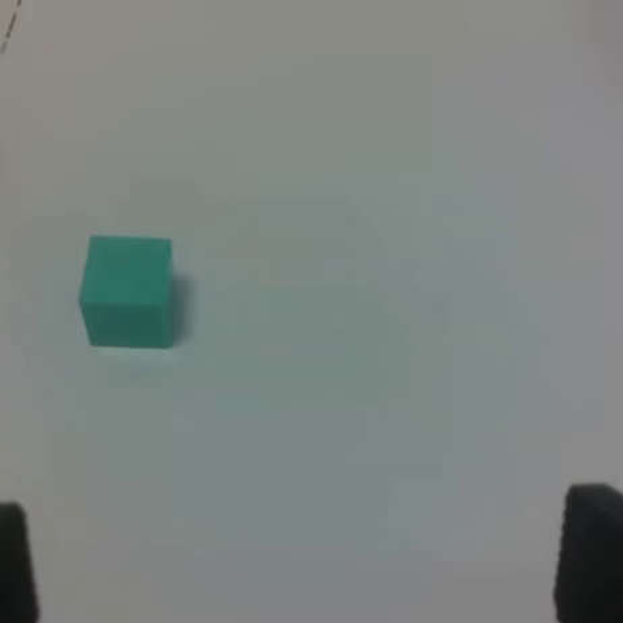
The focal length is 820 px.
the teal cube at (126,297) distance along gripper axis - 253 mm
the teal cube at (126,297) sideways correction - left by 57 mm
